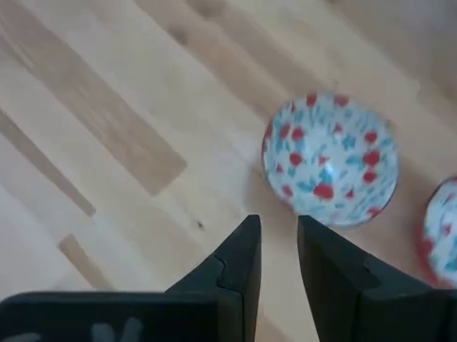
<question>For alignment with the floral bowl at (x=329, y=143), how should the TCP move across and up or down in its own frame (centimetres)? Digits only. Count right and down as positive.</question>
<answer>[6.9, 2.6]</answer>
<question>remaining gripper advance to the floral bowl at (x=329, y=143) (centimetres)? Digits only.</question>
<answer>20.3</answer>
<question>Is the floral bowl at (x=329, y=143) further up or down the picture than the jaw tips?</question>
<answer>up</answer>
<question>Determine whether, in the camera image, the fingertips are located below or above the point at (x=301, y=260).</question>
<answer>above</answer>
